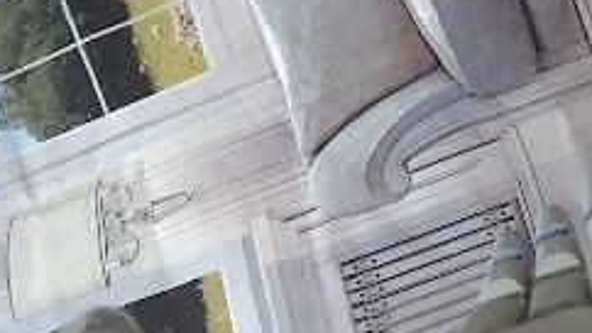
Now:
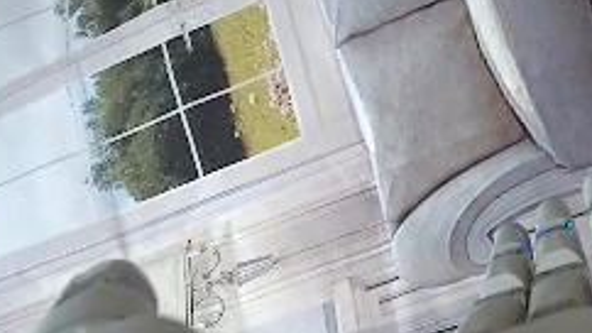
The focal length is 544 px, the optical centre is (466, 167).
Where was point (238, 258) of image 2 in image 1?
[152, 195]
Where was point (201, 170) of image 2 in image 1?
[106, 107]
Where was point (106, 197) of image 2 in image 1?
[4, 137]
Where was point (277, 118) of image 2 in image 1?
[184, 51]
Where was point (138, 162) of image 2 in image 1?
[36, 100]
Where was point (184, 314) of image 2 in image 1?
[98, 254]
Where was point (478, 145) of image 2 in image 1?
[391, 76]
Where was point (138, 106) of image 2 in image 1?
[31, 40]
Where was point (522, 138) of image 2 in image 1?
[434, 67]
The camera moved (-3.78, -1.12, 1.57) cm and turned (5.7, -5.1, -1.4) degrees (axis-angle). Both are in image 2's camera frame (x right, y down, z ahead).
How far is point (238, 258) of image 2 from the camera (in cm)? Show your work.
Match in image 1: (152, 195)
Lens distortion: small, but non-square pixels can throw off triangulation
Depth by eye: about 59.1 cm
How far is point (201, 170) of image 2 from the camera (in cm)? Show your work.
Match in image 1: (106, 107)
Lens distortion: small
With the camera's turn undone = (106, 107) rotated by (-5.7, 5.1, 1.4) degrees = (175, 155)
Disparity in x = 175 - 201 = -26 px
Pixels from centre = 175 - 466 = -291 px
Depth = (focal length * move right - pixels from centre * move ahead) / disparity = (544 * (-3.78) - (-291) * 1.57) / (-26) = (-2056.32 - (-456.87)) / (-26) = -1599.45 / (-26) = 61.5 cm
